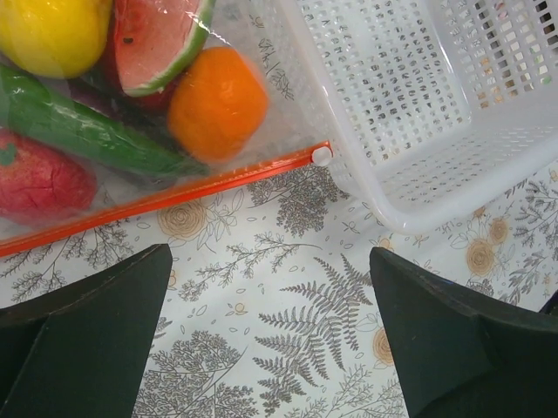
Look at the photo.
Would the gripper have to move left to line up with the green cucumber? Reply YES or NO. YES
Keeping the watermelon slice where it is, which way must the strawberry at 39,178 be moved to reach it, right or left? right
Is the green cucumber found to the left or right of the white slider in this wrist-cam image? left
